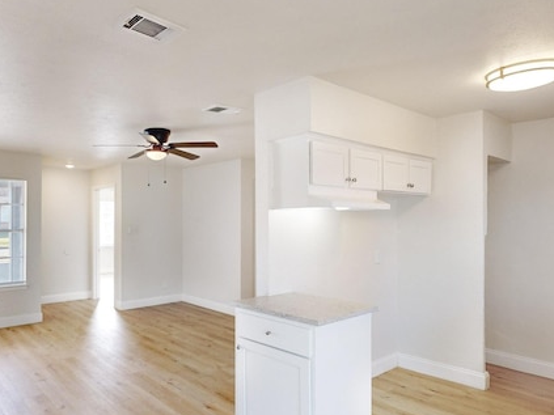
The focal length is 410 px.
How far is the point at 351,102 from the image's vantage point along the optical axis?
3.31 meters

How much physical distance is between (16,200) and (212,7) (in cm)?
521

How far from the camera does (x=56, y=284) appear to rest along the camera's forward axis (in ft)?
23.0

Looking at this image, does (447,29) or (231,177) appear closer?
(447,29)

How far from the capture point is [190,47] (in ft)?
7.86

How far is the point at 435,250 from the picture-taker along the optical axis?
4.25 m

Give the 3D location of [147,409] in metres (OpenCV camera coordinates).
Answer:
(-1.05, 1.63, 3.16)

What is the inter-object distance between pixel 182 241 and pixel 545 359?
5419 millimetres

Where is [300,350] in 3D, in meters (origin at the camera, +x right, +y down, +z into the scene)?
(0.13, 0.84, 2.42)

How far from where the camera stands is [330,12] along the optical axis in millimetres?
2084

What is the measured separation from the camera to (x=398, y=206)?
4.50 m

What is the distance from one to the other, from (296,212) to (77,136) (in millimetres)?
2911

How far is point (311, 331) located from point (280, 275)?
0.88m

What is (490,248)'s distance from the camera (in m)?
4.74

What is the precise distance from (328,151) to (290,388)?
1646mm

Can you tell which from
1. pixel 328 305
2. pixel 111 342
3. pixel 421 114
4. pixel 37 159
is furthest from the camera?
pixel 37 159

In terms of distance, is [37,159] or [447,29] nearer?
[447,29]

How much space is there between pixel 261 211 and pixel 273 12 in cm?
155

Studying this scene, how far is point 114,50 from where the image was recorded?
7.74 feet

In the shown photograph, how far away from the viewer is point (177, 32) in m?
2.18

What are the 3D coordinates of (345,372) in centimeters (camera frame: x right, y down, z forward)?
(41, 101, 257)

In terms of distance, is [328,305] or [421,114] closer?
[328,305]

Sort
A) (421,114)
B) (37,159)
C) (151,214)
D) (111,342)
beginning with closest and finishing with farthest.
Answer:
1. (421,114)
2. (111,342)
3. (37,159)
4. (151,214)
